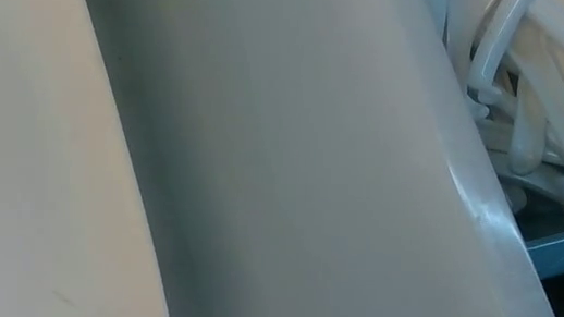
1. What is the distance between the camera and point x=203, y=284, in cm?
39.1
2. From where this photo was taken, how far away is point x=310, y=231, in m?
0.331
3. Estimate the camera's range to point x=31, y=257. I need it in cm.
30.4
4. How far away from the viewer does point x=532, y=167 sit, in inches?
17.7
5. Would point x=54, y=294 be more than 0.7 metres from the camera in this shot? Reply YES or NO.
NO
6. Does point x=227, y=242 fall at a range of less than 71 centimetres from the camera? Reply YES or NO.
YES
